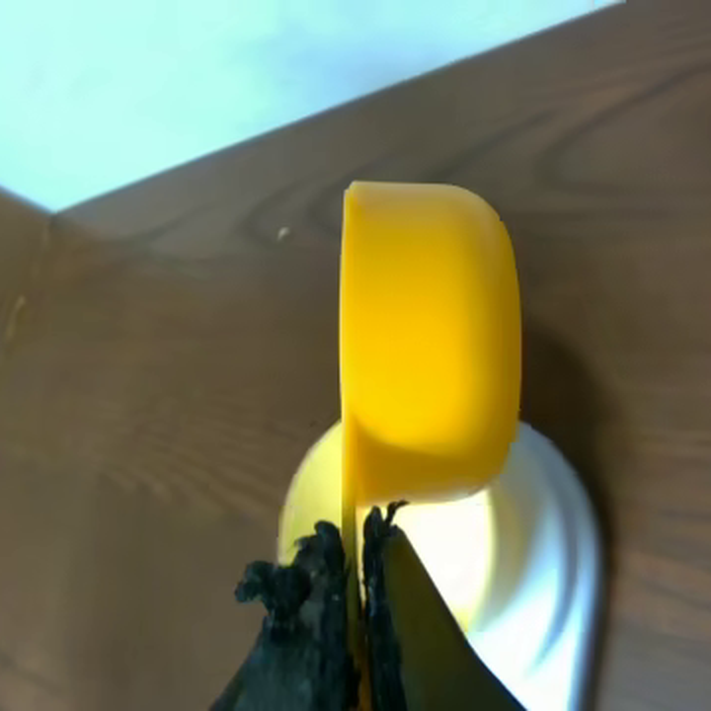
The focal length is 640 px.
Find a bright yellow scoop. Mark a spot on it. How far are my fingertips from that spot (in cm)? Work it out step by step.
Where the fingertips would meet: pixel (334, 587), depth ≈ 9.5 cm
Bright yellow scoop: pixel (431, 315), depth ≈ 10.1 cm
Ahead = object depth - fingertip depth = 10.1 - 9.5 = 0.6 cm
Right of the fingertips ≈ 1.5 cm
Down from the fingertips ≈ -4.1 cm
Distance = √(ahead² + right² + down²) = √(0.6² + 1.5² + (-4.1)²) = 4.4 cm
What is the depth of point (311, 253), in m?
0.507
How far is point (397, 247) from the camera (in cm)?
10.5
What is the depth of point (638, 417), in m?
0.302
